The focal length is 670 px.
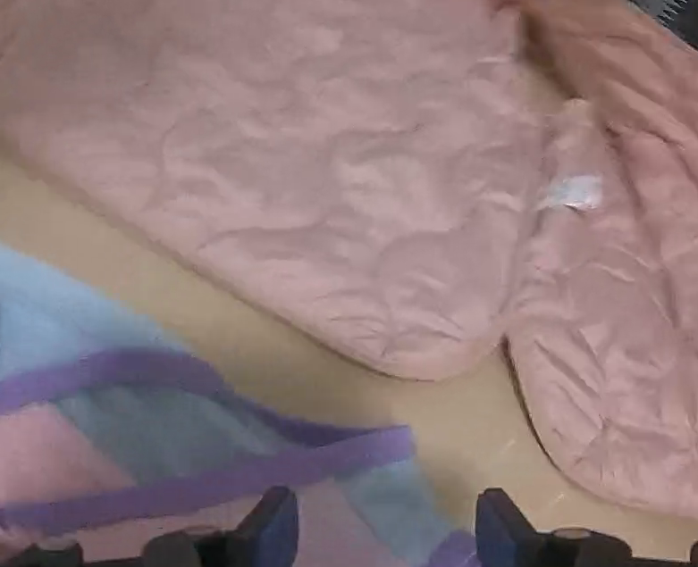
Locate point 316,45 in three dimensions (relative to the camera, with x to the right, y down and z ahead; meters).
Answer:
(-0.024, -0.165, 0.440)

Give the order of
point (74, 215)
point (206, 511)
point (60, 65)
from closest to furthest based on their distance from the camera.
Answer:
1. point (206, 511)
2. point (74, 215)
3. point (60, 65)

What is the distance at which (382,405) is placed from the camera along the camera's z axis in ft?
0.863

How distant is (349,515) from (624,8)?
1.491ft

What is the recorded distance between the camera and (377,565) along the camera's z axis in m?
0.213

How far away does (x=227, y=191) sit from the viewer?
300 millimetres

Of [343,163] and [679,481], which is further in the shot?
[343,163]

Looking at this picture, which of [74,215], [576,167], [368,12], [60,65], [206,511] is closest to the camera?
[206,511]

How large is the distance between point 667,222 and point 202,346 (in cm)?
37.0

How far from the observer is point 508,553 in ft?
0.319

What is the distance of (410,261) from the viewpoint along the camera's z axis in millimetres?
318

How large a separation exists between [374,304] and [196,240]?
0.081 metres

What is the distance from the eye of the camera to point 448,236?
34.6cm

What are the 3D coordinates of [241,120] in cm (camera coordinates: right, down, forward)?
(-5.7, -8.6, 34.2)

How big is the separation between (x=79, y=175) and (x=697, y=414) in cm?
32.8

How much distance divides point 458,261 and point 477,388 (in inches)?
2.81

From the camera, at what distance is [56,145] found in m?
0.279

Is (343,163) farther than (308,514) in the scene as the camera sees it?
Yes

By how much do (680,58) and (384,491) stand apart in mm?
420

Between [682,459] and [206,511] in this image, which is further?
[682,459]

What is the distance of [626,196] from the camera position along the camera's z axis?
47.9 centimetres

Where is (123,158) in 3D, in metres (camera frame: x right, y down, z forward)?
(-0.103, -0.058, 0.289)

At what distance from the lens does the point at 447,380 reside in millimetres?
286
